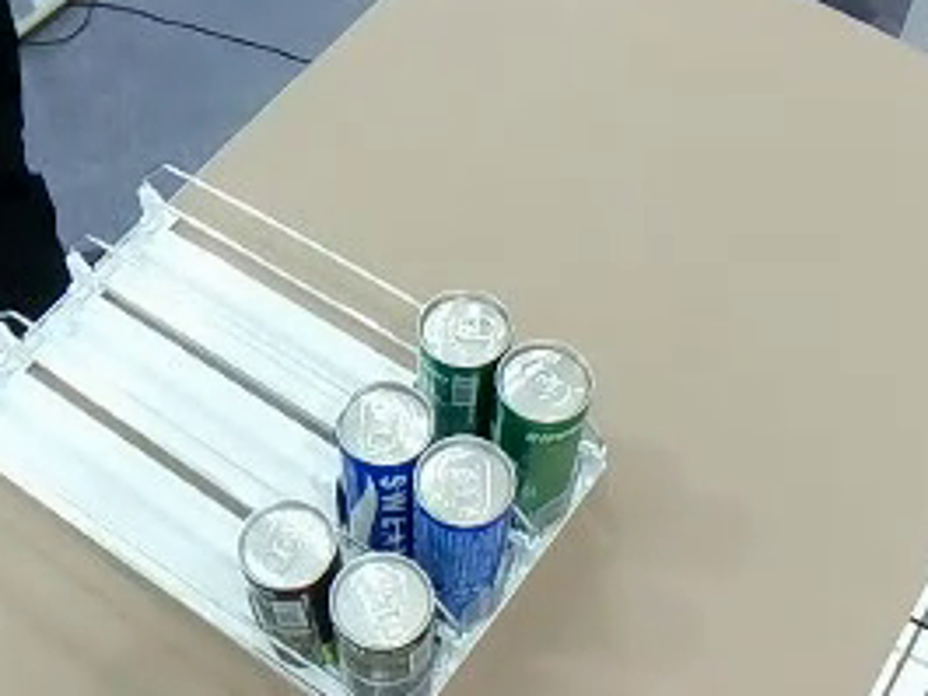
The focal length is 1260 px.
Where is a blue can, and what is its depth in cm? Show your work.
Pixel: (464, 484)
Opposite edges: (414, 533), (506, 533)
Apparent span = 506 - 414 = 92 px
Physical span ≈ 4.7 cm
Distance from the camera = focal length × physical span / apparent span = 1260 × 4.7 / 92 = 64.4 cm
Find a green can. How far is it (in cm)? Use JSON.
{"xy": [541, 382], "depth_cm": 65.4}
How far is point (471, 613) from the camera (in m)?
0.709
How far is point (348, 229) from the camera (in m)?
0.884
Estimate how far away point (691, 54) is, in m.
0.959
